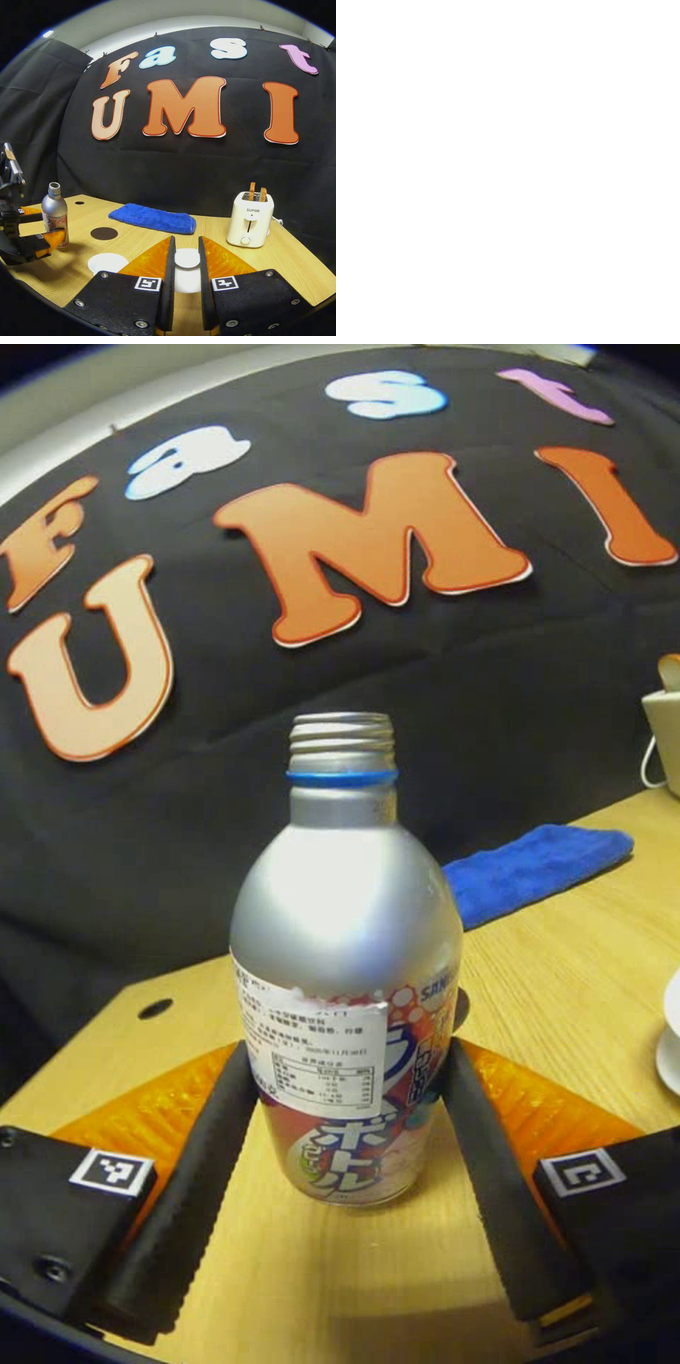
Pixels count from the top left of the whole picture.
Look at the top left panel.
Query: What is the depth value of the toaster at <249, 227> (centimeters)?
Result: Depth: 33.0 cm.
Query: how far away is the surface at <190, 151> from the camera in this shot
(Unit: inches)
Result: 23.7 in, roughly.
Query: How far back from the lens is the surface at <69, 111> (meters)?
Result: About 0.988 m.
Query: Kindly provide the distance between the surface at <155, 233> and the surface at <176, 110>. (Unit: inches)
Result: Just about 22.2 in.
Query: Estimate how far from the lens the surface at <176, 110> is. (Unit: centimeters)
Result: Its depth is about 61.0 cm.
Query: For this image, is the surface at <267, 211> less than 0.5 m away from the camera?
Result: Yes
